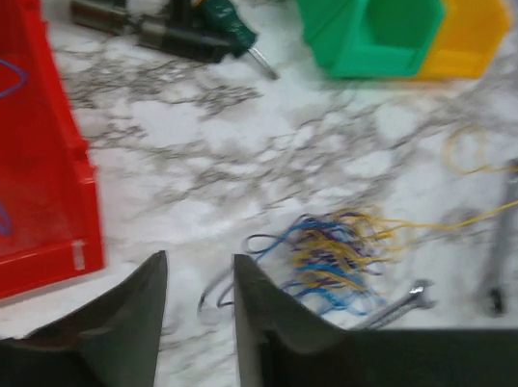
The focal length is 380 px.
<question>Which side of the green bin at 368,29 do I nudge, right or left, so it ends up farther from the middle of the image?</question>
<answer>left</answer>
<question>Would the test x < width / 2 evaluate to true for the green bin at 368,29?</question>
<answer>no</answer>
